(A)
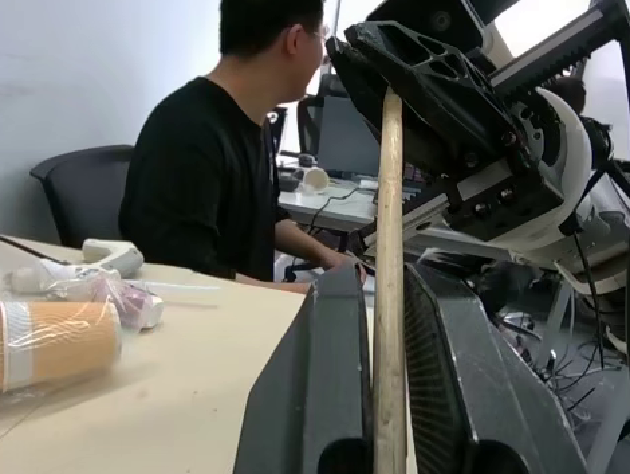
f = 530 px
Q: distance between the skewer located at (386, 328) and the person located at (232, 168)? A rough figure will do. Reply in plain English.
Best guess: 34 inches.

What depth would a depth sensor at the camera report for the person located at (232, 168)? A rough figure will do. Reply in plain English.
About 36 inches from the camera.

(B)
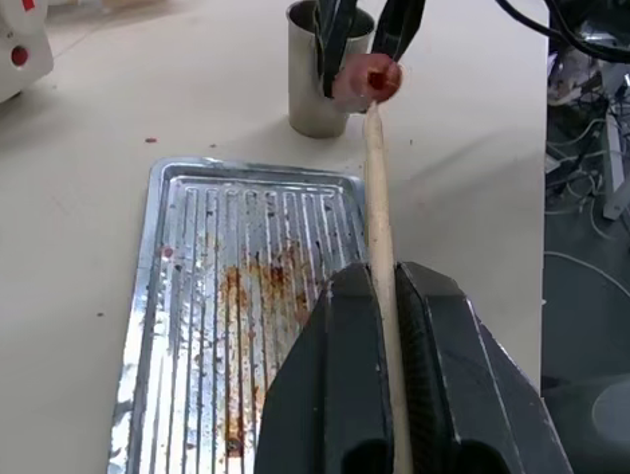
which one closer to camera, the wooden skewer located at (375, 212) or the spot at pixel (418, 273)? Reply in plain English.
Looks like the spot at pixel (418, 273).

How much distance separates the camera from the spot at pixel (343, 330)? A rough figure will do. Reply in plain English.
The depth is 3 inches.

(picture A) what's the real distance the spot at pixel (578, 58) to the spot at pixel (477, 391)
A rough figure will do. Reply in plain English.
roughly 6 inches

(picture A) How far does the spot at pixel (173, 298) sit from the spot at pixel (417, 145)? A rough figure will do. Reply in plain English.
The distance is about 20 inches.

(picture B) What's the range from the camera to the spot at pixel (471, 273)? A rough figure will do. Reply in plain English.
Close to 13 inches.

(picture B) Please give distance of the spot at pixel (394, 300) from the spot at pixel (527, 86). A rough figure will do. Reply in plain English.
I get 19 inches.

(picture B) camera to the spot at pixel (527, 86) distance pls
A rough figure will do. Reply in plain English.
It's 20 inches away.

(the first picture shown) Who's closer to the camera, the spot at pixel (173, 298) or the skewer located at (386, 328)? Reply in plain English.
The skewer located at (386, 328) is nearer the lens.

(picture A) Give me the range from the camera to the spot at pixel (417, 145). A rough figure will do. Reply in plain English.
It's 7 inches away.

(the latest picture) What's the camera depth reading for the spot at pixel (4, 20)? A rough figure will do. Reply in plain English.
The depth is 12 inches.

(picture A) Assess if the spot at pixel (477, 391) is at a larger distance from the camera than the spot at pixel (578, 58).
No.

